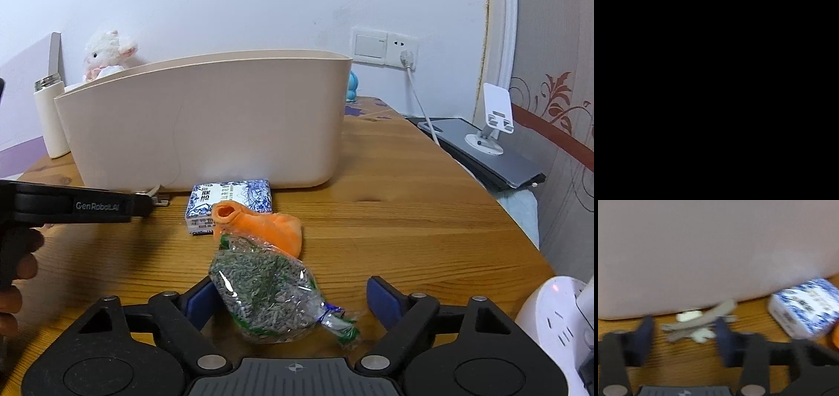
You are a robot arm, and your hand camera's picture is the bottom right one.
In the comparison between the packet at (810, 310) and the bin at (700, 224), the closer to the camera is the bin.
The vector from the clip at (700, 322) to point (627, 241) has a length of 7.9 cm.
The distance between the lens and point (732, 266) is 16.0 cm.
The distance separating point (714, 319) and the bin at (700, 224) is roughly 7.3 cm.
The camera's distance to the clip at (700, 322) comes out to 17.0 cm.
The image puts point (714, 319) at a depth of 17.1 cm.
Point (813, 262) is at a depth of 19.1 cm.
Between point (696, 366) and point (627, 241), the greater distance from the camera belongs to point (696, 366).
